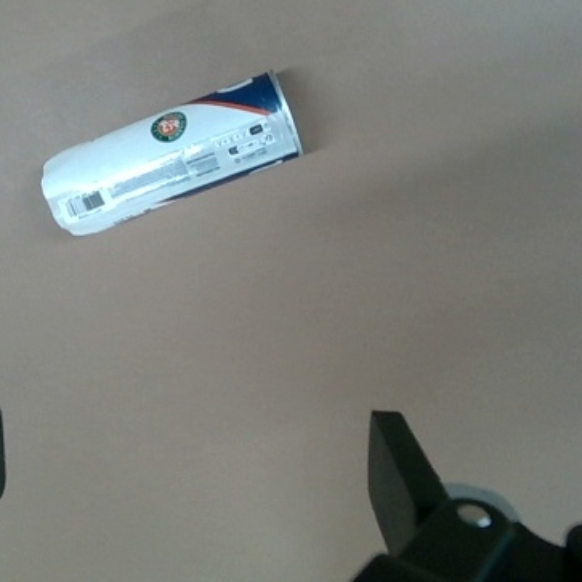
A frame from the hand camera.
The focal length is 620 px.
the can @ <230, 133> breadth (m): 0.070
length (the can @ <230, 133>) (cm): 20.7
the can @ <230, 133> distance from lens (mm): 481
